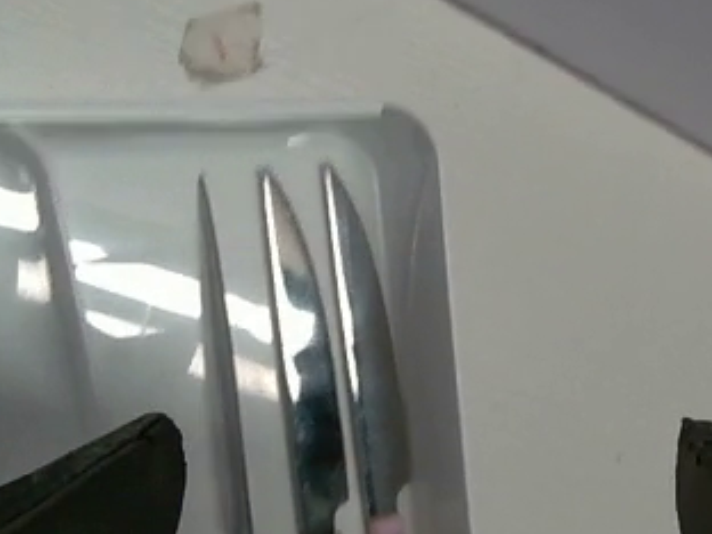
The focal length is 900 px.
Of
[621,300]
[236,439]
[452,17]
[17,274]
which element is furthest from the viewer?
[621,300]

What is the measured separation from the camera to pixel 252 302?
11.35 inches

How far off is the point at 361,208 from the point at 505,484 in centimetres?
11.8

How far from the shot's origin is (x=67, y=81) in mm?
273

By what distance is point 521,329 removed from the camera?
1.099 ft

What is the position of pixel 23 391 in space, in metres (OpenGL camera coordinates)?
(-0.093, -0.036, -0.261)

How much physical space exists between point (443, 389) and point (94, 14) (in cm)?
15.2

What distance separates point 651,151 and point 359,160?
0.13 metres

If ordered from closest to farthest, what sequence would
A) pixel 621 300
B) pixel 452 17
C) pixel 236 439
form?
1. pixel 236 439
2. pixel 452 17
3. pixel 621 300

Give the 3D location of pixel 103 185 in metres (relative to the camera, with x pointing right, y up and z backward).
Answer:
(-0.073, 0.023, -0.273)

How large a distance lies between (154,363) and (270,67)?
0.333 ft

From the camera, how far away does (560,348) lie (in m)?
0.34

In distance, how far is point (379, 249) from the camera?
0.31m

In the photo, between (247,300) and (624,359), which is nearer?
(247,300)

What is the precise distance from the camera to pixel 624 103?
0.36 meters

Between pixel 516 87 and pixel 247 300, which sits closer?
pixel 247 300

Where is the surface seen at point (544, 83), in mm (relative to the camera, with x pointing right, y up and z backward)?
(72, 70, -342)

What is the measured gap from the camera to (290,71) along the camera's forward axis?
301mm

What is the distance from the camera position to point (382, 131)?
11.17 inches

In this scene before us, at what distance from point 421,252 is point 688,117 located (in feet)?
0.47

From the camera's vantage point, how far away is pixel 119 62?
28.0 cm

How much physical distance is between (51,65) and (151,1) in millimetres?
36

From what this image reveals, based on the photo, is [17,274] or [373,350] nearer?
[17,274]
